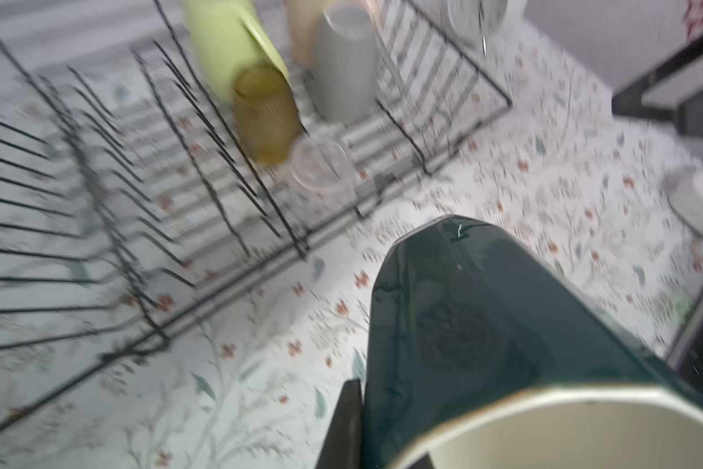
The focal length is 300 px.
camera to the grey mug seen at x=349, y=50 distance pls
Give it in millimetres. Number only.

316

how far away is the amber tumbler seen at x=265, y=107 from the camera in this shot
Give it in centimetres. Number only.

29.0

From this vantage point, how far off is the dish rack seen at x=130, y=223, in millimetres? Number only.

329

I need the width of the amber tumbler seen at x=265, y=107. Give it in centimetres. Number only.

6.1

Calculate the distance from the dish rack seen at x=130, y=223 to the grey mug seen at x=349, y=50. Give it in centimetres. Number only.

29.2

